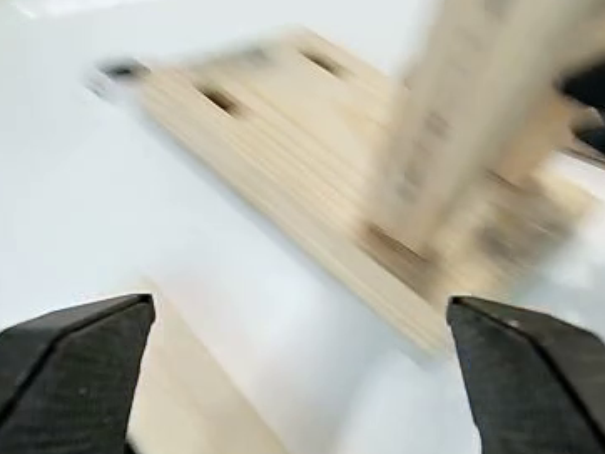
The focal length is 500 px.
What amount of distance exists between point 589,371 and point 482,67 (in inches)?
4.99

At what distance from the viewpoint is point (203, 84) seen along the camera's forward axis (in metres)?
0.329

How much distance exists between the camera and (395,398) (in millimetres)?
194

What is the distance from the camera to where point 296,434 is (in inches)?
6.96

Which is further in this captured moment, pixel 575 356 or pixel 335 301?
pixel 335 301

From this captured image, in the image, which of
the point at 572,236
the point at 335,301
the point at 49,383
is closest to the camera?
the point at 49,383

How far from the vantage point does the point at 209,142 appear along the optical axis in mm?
292

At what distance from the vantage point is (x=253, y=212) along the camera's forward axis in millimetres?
261

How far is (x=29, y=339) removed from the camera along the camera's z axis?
6.6 cm

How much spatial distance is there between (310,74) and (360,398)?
0.786 feet

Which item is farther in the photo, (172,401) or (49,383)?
(172,401)

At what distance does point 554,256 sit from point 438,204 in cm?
10.5

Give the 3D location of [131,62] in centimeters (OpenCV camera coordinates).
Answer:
(-11.7, -11.2, 35.7)

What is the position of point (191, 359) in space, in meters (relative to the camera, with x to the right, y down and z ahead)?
(-0.041, 0.049, 0.183)

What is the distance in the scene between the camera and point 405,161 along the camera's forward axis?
0.214 metres

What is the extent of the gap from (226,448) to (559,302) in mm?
182

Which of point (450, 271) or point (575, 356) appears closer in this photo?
point (575, 356)

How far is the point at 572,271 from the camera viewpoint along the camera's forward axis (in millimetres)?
272

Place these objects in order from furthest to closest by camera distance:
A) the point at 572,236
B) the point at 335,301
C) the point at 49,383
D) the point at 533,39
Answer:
the point at 572,236 → the point at 335,301 → the point at 533,39 → the point at 49,383

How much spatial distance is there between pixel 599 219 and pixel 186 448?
27.4 cm

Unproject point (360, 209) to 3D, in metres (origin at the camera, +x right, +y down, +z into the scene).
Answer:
(0.029, -0.008, 0.257)

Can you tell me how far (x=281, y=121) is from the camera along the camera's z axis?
31.2 centimetres

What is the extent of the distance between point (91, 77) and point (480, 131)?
0.850 feet
